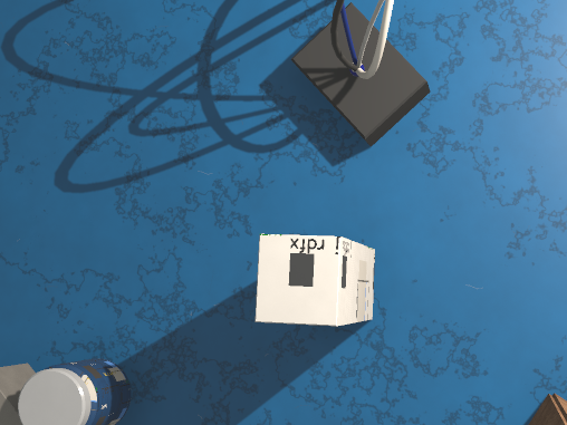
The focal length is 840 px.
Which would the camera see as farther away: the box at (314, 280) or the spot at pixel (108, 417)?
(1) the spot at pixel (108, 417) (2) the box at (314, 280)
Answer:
1
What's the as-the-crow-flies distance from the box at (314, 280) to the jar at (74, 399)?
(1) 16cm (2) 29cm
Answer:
2
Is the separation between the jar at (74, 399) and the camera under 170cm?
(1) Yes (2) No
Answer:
1
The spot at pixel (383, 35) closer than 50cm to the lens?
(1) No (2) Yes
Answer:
1
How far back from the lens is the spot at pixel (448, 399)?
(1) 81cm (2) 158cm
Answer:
1
